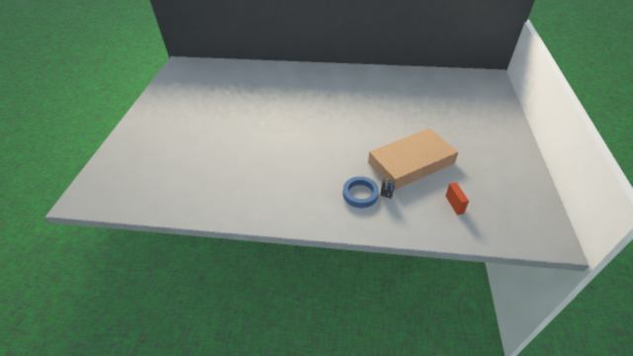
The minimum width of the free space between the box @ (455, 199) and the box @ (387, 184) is 15.5 centimeters.
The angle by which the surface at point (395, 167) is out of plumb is 90 degrees.
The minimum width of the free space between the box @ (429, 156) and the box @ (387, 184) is 2.2 centimeters.
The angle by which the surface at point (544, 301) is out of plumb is 0 degrees.
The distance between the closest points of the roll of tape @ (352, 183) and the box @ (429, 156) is 4.2 centimeters.
